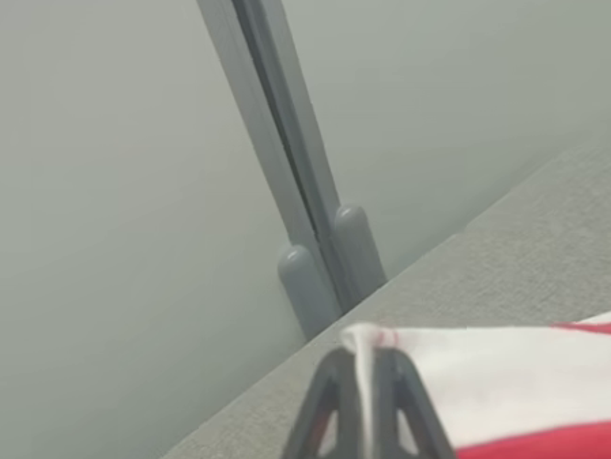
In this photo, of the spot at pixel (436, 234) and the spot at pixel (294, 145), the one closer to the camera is the spot at pixel (294, 145).
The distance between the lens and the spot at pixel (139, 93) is 517 mm.
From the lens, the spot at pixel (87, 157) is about 509 mm away.
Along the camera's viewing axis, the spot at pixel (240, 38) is 556 mm out.
